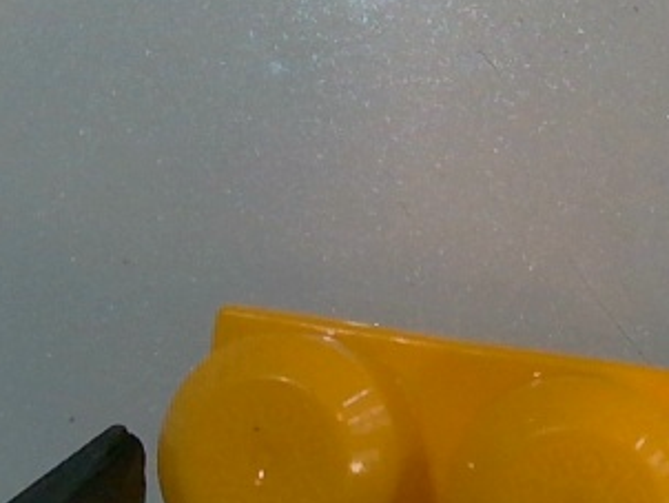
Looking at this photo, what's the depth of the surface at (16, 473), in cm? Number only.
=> 16
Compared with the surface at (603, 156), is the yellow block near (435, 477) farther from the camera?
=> no
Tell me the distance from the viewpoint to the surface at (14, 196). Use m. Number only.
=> 0.17
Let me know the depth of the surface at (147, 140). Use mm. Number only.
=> 164
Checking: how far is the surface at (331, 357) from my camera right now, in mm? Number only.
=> 98
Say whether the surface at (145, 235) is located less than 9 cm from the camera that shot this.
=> no
